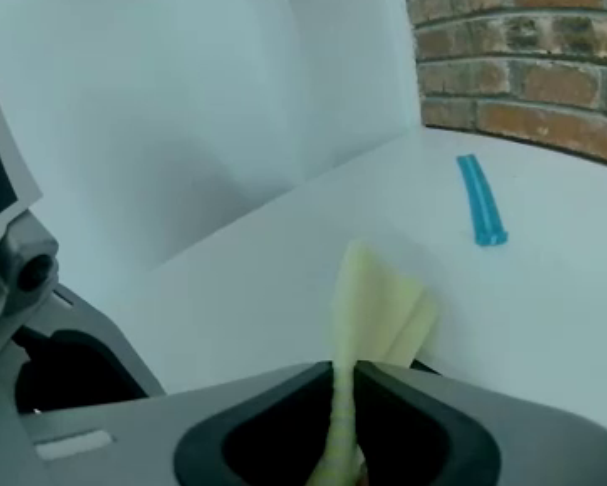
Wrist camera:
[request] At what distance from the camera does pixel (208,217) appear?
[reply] 36.8 centimeters
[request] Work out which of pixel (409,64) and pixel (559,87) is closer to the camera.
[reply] Pixel (559,87)
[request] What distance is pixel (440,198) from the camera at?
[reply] 22.4 centimeters
